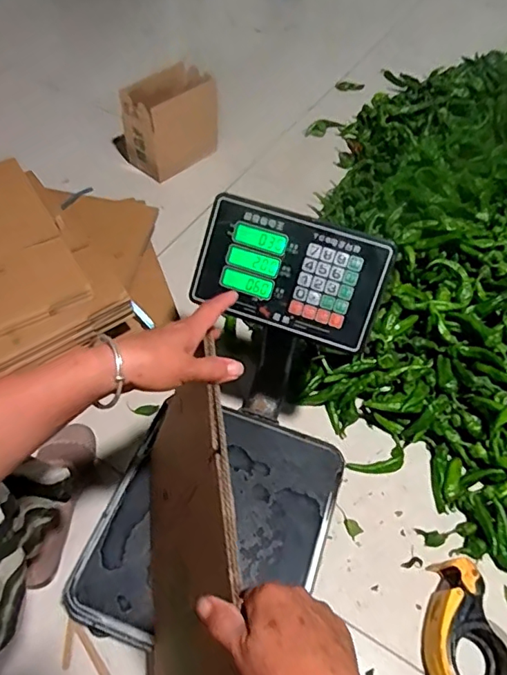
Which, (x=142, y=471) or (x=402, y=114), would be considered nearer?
(x=142, y=471)

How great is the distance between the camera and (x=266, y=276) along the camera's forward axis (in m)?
0.674

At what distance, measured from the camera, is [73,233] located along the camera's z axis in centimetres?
93.5

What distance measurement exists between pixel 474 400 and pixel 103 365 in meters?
0.652

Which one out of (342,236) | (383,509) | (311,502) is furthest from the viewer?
(383,509)

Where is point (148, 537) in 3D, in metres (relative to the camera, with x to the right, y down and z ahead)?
(-0.142, 0.272, 0.708)

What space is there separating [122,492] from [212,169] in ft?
2.832

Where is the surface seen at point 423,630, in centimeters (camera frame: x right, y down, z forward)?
(23.8, 41.1, 73.0)

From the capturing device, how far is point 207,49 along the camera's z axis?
173.1 centimetres

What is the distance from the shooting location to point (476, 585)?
0.723 meters

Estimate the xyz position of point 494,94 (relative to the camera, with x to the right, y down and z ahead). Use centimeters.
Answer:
(60.0, -60.7, 129.6)

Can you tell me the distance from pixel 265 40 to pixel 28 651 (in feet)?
5.867

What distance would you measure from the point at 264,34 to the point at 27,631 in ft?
5.889

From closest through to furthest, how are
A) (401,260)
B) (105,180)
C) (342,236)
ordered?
(342,236)
(401,260)
(105,180)

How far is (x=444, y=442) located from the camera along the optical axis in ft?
2.882

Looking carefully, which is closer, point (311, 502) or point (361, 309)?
point (361, 309)

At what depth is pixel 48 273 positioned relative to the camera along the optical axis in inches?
32.84

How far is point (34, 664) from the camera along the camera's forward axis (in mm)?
681

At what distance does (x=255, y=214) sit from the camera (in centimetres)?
66.3

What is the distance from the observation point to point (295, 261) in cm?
66.4

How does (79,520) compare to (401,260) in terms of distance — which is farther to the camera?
(401,260)

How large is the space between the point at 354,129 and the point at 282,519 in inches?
42.20

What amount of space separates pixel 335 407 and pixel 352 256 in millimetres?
349
